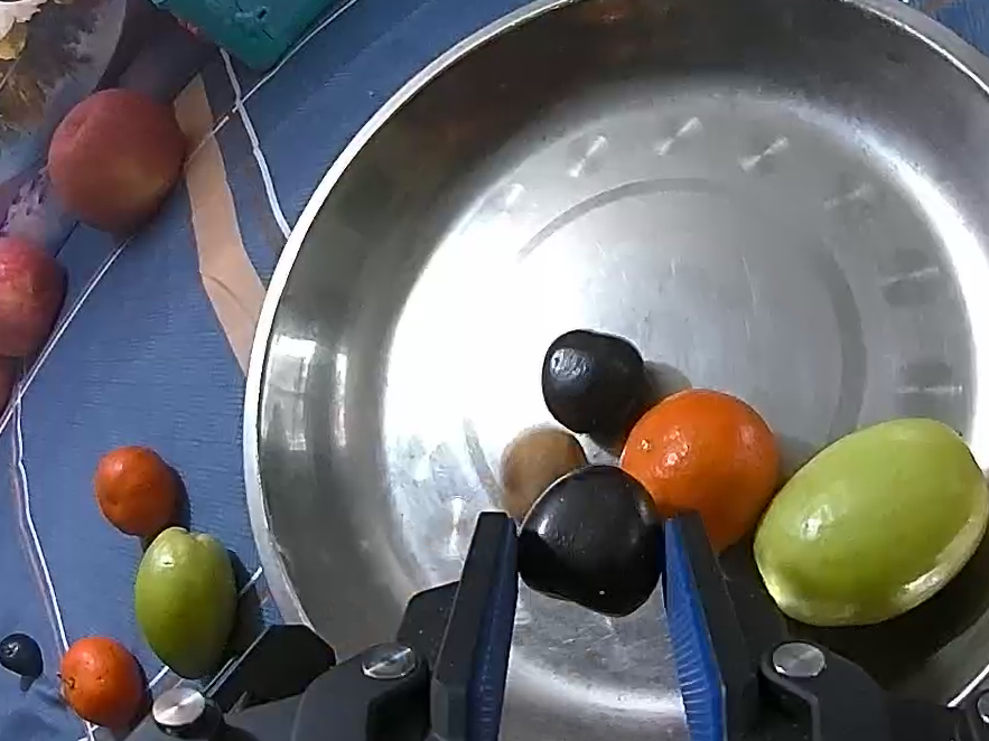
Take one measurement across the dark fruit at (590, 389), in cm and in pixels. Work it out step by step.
Physical span ≈ 2.7 cm
Edges: (565, 428), (624, 338)
Span in pixels = sqrt((624 - 565)^2 + (428 - 338)^2) = 108 px
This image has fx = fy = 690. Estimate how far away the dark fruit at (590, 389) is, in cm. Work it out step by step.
Distance from the camera = focal length * physical span / span in pixels = 690 * 2.7 / 108 = 17.3 cm
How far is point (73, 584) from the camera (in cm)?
25.6
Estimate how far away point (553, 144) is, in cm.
21.7
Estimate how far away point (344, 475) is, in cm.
19.9
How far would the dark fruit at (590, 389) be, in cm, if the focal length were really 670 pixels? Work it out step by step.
Distance from the camera = focal length * physical span / span in pixels = 670 * 2.7 / 108 = 16.8 cm
